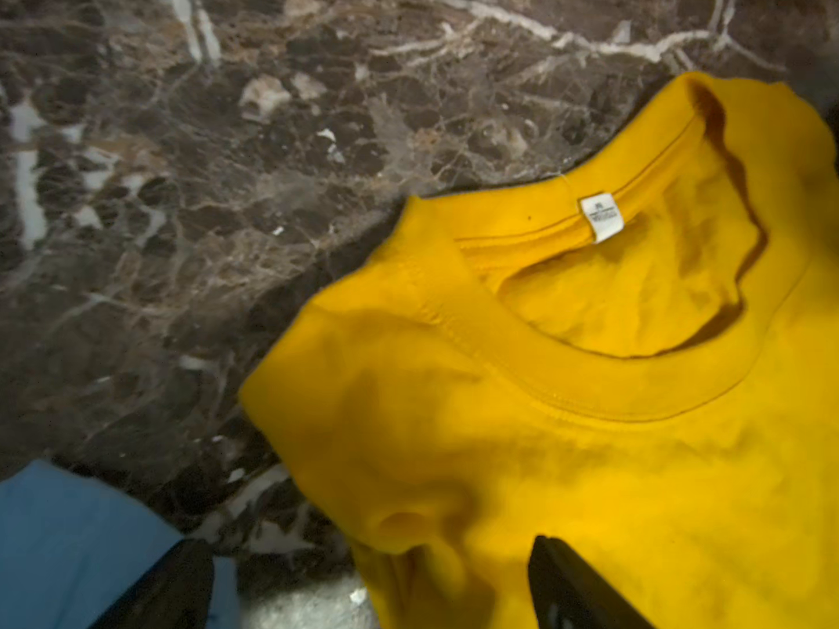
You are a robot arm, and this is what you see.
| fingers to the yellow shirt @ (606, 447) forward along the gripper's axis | 3.9 centimeters |
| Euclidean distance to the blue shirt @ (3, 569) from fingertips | 8.9 centimeters |
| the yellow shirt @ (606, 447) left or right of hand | Right |
